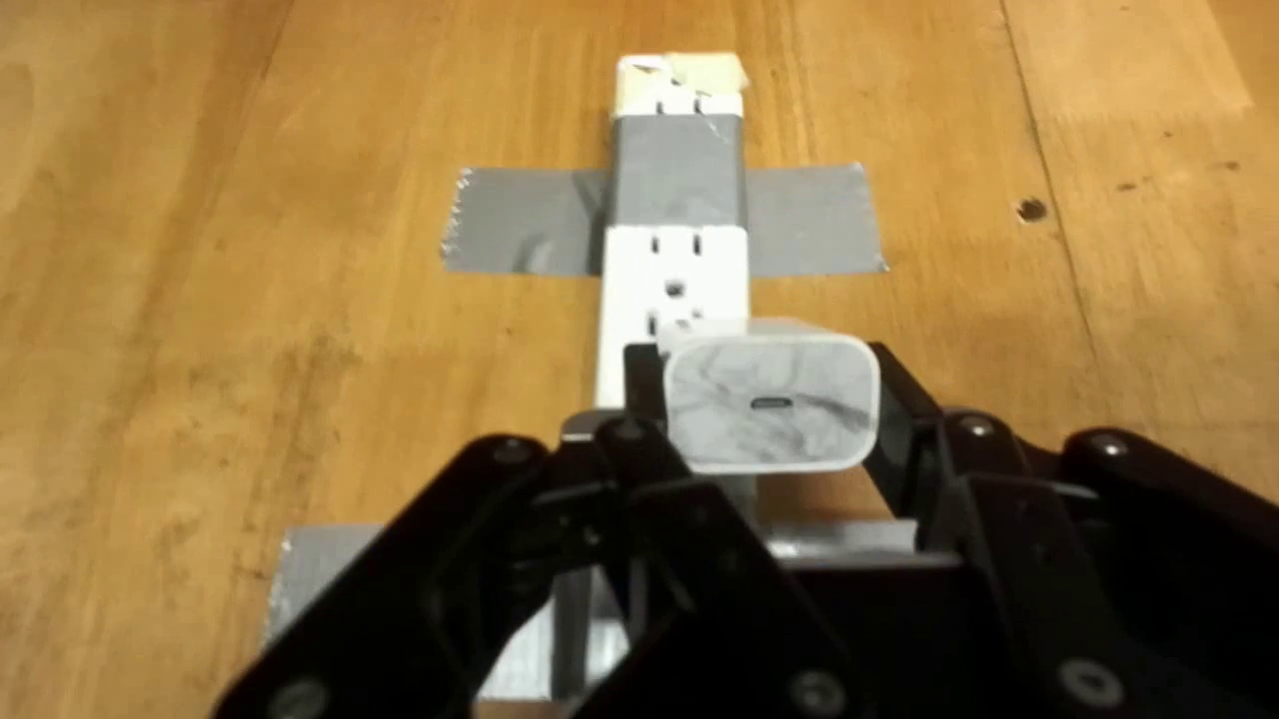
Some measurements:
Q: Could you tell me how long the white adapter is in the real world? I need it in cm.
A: 4.3 cm
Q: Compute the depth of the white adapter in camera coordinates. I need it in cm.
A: 14.9 cm
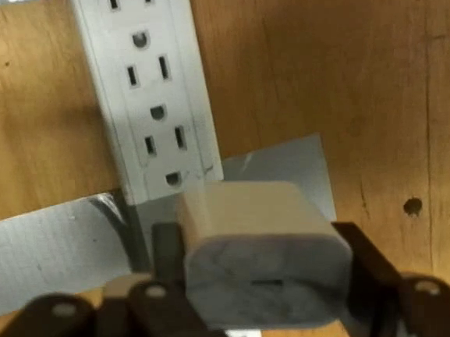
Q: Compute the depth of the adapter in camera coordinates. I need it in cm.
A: 14.6 cm
